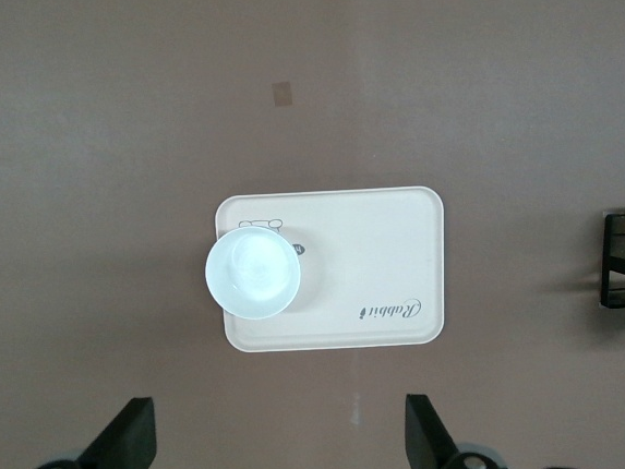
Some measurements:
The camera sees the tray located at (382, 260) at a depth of 58.2 centimetres.
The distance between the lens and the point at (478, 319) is 59.4 centimetres.
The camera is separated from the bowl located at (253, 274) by 56.9 centimetres.
